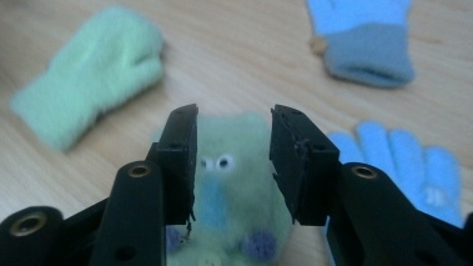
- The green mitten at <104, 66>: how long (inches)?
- Roughly 4.2 inches.
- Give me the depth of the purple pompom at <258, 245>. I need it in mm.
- It's 111 millimetres away.
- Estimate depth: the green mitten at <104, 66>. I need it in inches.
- The camera is 7.3 inches from the green mitten at <104, 66>.
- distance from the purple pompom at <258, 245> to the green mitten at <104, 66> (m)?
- Just about 0.147 metres.
